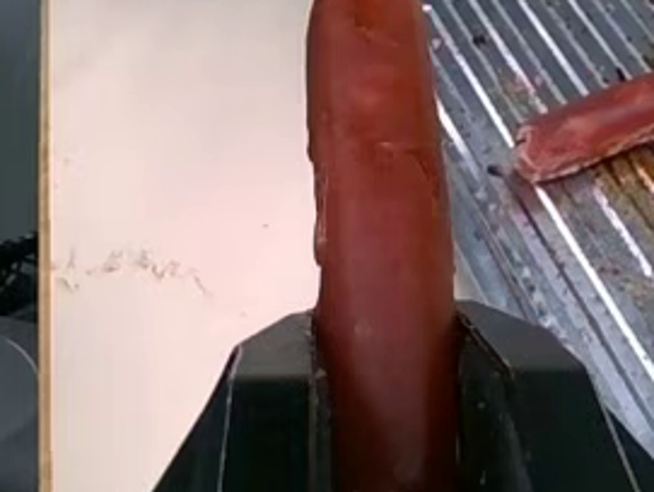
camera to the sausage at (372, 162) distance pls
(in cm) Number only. 9.4
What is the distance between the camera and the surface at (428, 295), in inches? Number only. 3.5
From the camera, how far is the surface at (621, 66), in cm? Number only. 26.7
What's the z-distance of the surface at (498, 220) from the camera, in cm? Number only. 25.2
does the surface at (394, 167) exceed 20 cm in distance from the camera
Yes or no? No.
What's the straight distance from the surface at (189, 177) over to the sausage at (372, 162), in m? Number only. 0.221
